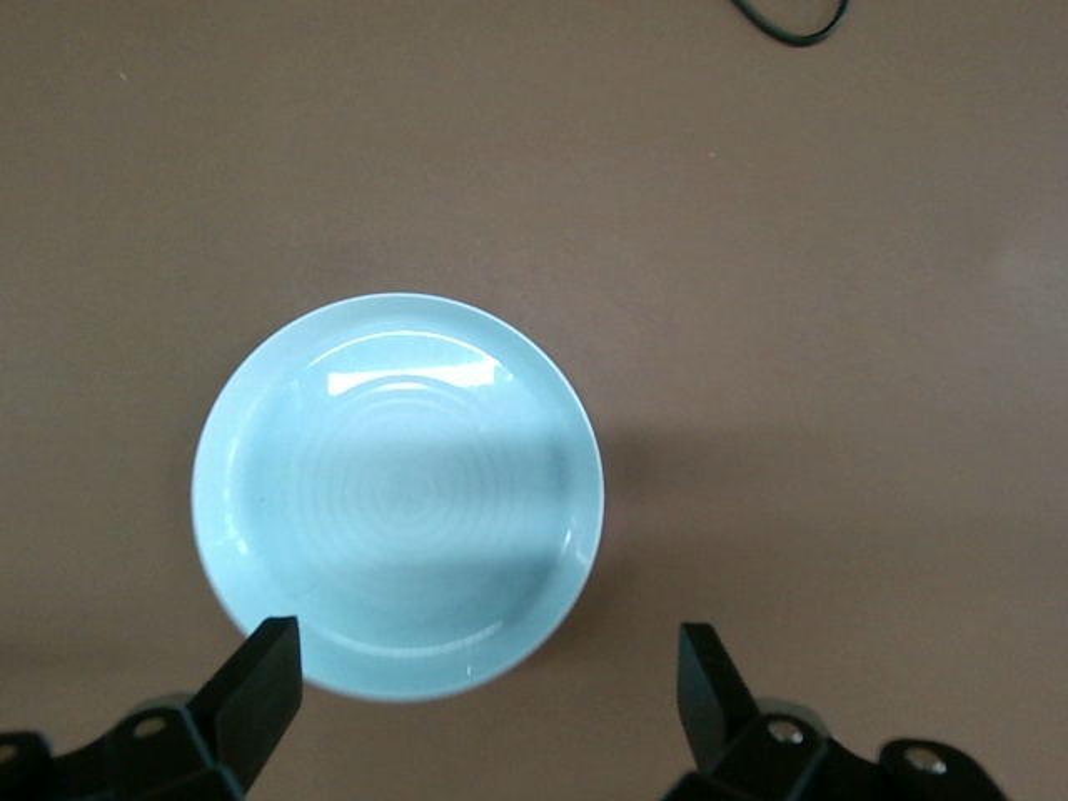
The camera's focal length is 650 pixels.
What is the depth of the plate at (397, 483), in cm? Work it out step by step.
Real size ≈ 18.3 cm
Opposite edges: (236, 373), (563, 616)
Size in the image = √((563 − 236)² + (616 − 373)²) = 407 px
Depth = focal length × real size / size in the image = 650 × 18.3 / 407 = 29.2 cm
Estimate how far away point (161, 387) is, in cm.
30.1
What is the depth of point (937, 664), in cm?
31.8
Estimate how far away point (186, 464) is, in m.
0.302
